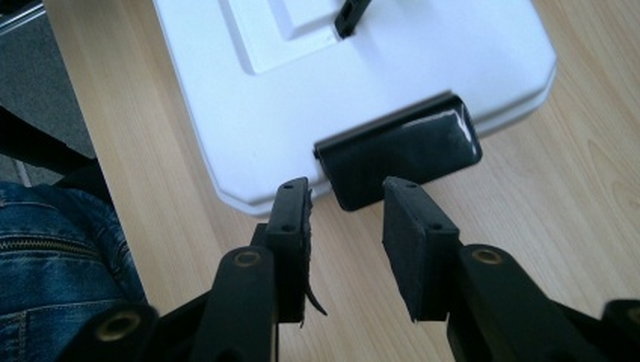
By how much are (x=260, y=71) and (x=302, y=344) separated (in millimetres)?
229

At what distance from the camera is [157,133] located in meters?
0.33

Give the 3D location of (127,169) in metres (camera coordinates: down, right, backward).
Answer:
(-0.012, -0.189, -0.323)

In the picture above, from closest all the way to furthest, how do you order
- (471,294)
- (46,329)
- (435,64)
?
(471,294) → (435,64) → (46,329)

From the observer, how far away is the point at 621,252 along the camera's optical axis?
10.42 inches

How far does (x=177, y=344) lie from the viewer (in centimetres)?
6.1

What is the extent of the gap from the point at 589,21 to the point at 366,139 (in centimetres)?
29.5

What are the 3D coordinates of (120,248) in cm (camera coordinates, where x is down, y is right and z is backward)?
(6.9, -20.7, -33.9)

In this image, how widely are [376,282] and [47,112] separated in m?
1.31

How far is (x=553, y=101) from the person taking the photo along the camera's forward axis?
287mm

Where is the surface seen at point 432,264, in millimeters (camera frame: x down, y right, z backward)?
(19, 26, -74)

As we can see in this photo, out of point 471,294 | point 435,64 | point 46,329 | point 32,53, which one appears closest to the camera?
point 471,294

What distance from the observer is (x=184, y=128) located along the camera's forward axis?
0.32m

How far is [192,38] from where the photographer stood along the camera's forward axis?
0.564 ft

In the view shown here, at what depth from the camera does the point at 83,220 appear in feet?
1.19

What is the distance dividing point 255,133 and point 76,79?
30.4cm

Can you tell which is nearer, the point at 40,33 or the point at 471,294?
the point at 471,294

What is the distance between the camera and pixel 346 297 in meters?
0.28

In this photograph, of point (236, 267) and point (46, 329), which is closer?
point (236, 267)

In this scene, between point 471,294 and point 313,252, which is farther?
point 313,252

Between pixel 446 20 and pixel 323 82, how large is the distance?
66 mm

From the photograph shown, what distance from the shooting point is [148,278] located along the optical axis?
12.00 inches

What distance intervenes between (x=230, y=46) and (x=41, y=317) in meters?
0.26
